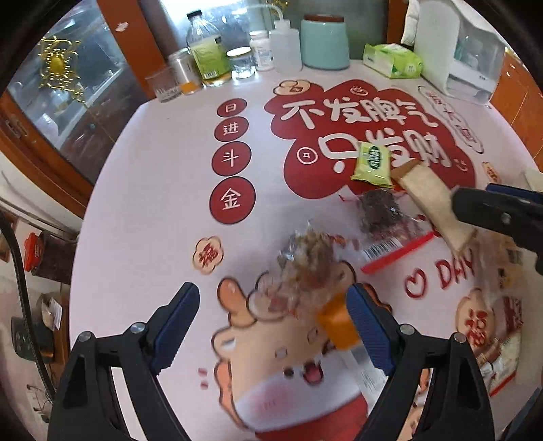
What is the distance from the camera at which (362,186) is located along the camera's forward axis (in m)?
0.20

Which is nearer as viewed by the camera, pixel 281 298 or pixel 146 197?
pixel 281 298

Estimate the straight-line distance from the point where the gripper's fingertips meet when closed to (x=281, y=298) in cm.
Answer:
4.9

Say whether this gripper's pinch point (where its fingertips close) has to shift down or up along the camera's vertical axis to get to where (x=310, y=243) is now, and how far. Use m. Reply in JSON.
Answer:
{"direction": "up", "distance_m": 0.024}

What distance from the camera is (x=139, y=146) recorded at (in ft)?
1.02

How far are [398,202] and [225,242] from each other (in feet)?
0.61

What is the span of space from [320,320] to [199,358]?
0.12 m

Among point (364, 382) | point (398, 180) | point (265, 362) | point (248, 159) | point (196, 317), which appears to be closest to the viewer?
point (364, 382)

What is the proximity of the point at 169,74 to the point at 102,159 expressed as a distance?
1.06 meters

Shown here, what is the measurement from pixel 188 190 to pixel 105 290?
0.576 feet

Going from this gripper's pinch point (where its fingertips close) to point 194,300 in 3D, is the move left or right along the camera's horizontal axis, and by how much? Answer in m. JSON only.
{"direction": "left", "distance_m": 0.041}

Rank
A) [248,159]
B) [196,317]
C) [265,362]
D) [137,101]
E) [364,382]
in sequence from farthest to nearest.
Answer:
[137,101], [248,159], [196,317], [265,362], [364,382]

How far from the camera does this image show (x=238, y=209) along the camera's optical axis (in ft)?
0.71

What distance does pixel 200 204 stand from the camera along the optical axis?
0.23 m

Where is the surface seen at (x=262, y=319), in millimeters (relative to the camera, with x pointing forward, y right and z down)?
(167, -7, 76)

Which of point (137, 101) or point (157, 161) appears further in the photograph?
point (137, 101)

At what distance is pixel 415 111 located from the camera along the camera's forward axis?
252mm

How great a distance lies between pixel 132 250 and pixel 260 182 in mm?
177

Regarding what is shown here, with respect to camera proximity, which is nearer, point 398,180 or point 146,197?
point 398,180

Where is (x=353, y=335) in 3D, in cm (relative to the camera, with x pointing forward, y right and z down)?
(13.5, 6.3, 8.0)

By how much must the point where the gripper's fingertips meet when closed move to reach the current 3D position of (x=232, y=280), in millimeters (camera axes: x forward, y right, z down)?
(55, -34, 11)

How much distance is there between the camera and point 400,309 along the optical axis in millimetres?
150

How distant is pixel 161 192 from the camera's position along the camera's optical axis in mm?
246

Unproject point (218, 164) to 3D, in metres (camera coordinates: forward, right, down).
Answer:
(0.248, -0.065, -0.083)

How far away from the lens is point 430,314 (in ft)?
0.46

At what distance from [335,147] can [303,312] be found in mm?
191

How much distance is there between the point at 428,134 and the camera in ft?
0.74
